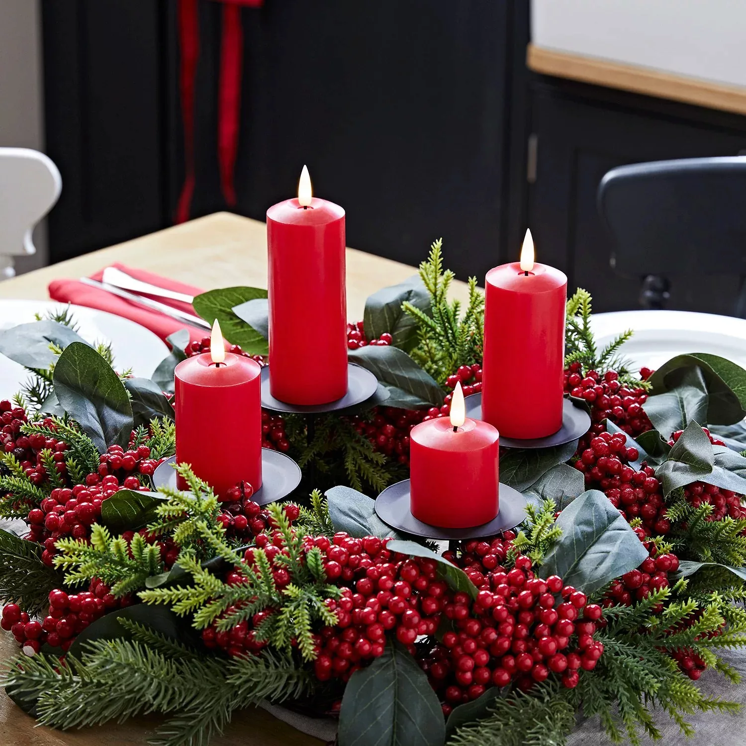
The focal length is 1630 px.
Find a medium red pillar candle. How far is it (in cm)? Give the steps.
Position in the image: (307, 298)
Edge pixels: (305, 168), (307, 404)
Size in pixels = √((307 - 305)² + (404 - 168)²) = 236 px
Real size ≈ 14.2 cm
Depth = focal length × real size / size in pixels = 1630 × 14.2 / 236 = 98.1 cm
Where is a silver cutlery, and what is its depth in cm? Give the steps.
Position in the image: (149, 303)
Edge pixels: (80, 277), (210, 326)
Size in pixels = √((210 - 80)² + (326 - 277)²) = 139 px
Real size ≈ 11.9 cm
Depth = focal length × real size / size in pixels = 1630 × 11.9 / 139 = 139.5 cm
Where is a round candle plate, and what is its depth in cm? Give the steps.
Position in the image: (408, 523)
Edge pixels: (375, 510), (524, 517)
Size in pixels = √((524 - 375)² + (517 - 510)²) = 149 px
Real size ≈ 8.3 cm
Depth = focal length × real size / size in pixels = 1630 × 8.3 / 149 = 90.8 cm
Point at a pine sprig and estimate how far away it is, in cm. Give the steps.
Position in the image: (446, 321)
Edge pixels: (438, 238), (444, 380)
Size in pixels = √((444 - 438)² + (380 - 238)²) = 142 px
Real size ≈ 9.7 cm
Depth = focal length × real size / size in pixels = 1630 × 9.7 / 142 = 111.3 cm
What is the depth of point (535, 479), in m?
0.98
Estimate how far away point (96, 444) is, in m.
1.02
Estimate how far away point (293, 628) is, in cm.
85.7
